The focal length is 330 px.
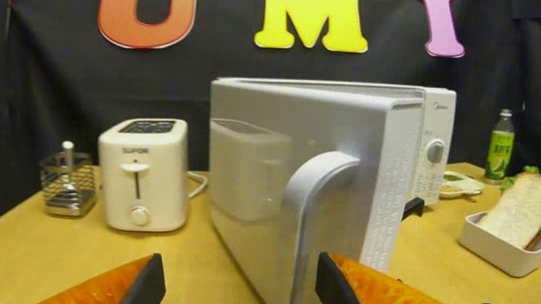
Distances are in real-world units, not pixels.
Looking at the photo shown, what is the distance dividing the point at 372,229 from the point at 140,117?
0.75m

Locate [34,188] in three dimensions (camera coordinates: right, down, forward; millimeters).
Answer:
(-686, 143, 746)

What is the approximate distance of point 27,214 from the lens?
408 mm

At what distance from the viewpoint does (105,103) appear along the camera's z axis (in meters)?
0.74

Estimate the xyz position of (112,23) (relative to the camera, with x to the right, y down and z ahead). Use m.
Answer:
(-0.416, -0.378, 0.700)

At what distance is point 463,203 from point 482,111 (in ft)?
1.91

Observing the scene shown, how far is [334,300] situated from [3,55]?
36.55 inches

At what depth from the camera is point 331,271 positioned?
12.6 cm

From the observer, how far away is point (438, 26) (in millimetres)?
865

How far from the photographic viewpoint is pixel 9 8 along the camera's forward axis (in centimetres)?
57.0

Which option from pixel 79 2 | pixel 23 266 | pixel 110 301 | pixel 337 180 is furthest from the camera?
pixel 79 2

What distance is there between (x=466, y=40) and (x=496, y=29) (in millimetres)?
208

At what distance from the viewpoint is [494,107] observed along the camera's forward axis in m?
0.94

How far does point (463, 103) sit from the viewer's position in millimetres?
927

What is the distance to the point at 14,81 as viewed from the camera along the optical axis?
2.080ft

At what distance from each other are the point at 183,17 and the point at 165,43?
0.09 m

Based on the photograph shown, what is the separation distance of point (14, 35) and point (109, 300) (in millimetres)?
917

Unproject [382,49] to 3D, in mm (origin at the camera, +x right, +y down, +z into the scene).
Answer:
(336, -336, 854)

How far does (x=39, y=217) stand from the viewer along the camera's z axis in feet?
1.34

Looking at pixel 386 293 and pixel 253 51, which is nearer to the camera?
pixel 386 293

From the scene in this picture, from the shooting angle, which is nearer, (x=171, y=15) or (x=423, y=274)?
(x=423, y=274)

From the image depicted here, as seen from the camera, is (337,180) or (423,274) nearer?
(337,180)

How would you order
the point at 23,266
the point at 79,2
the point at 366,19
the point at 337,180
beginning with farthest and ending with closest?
the point at 366,19 → the point at 79,2 → the point at 23,266 → the point at 337,180
